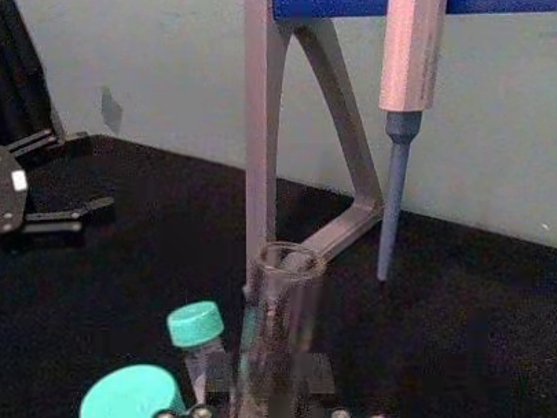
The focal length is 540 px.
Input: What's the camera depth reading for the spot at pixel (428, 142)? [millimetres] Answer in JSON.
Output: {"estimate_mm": 463}
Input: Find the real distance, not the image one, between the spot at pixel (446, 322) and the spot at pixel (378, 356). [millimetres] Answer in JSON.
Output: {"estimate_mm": 55}
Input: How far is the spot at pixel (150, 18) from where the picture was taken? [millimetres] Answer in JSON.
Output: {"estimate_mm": 646}
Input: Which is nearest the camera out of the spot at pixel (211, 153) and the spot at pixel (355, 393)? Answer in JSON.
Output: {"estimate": "spot at pixel (355, 393)"}
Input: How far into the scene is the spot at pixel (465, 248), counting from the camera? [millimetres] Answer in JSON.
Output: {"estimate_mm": 443}
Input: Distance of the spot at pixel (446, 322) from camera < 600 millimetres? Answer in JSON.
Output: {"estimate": true}
